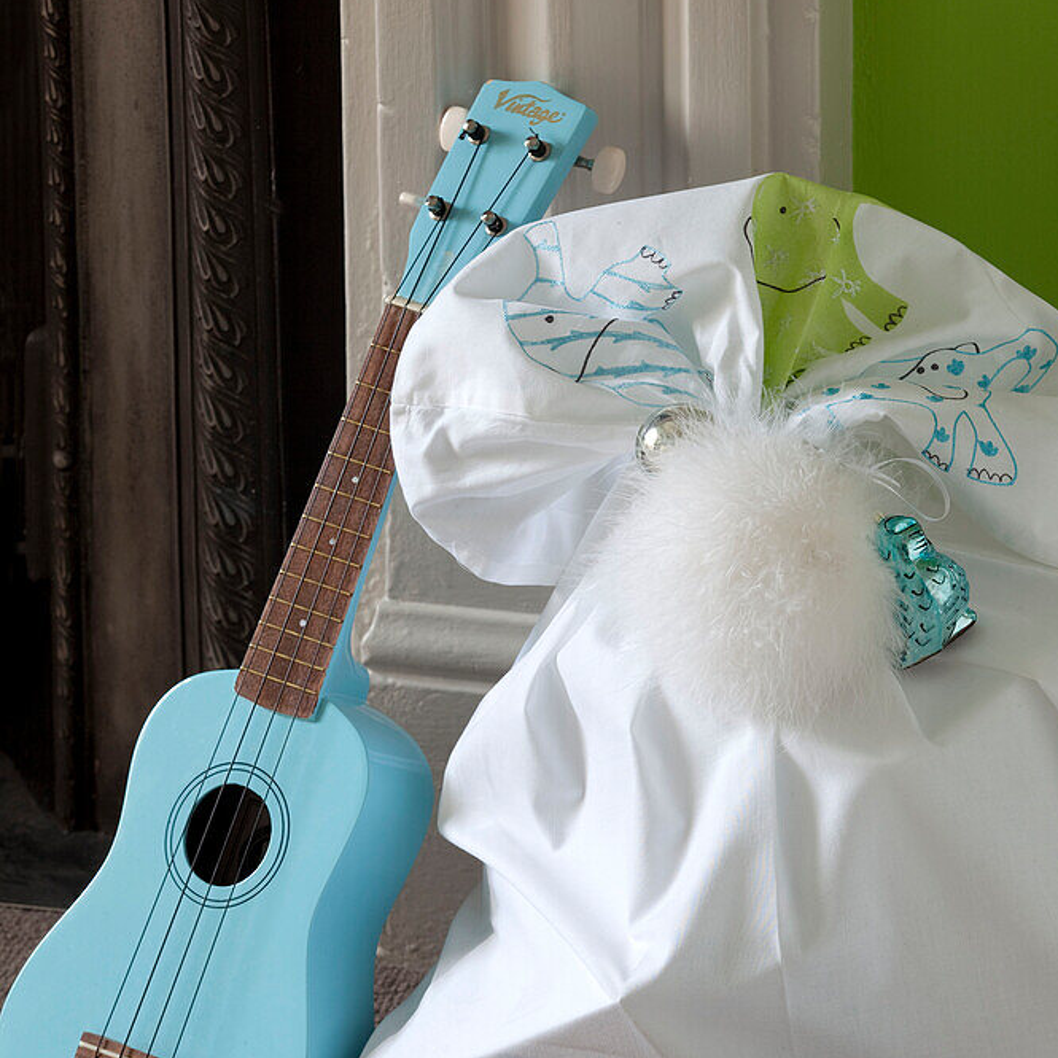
- What does the white feather pom pom measure across? (Unit: inches) Return JSON.
- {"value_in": 5.1}
- How long is the ukulele headstock from one end to the other? (Unit: inches) Return JSON.
- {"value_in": 5.0}
- distance camera the ukulele headstock
(Unit: inches) Return JSON.
- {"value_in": 45.9}
